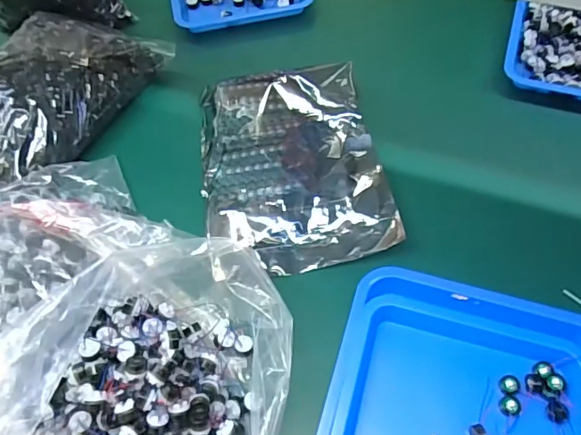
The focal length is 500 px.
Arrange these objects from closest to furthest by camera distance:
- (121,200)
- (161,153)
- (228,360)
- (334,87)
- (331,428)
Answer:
(331,428), (228,360), (121,200), (334,87), (161,153)

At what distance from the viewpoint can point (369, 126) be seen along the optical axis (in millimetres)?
990

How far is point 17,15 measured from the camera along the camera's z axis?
90.4 centimetres

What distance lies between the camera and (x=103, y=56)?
0.793 m

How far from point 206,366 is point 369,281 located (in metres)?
0.216

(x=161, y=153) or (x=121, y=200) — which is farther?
(x=161, y=153)

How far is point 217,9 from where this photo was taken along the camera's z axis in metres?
0.962

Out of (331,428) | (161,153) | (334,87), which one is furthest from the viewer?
(161,153)

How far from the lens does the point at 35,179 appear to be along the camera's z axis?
27.44 inches

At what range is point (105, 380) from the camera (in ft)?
1.713

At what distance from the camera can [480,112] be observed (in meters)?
0.895

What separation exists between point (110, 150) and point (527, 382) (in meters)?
0.694

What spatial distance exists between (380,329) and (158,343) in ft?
0.847

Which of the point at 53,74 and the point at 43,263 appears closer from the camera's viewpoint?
the point at 43,263

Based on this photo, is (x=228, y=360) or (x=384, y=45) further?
(x=384, y=45)

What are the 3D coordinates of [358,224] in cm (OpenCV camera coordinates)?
(9.2, 0.9, 67.7)

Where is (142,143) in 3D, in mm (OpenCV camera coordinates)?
(-258, -130, 879)

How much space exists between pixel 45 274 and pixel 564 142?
80.3cm

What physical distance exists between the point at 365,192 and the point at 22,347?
44.4 centimetres

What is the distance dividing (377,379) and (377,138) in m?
0.545

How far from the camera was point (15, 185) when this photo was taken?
0.686m

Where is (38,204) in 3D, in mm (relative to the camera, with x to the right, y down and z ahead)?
(-300, -15, 605)

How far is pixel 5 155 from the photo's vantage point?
28.13 inches
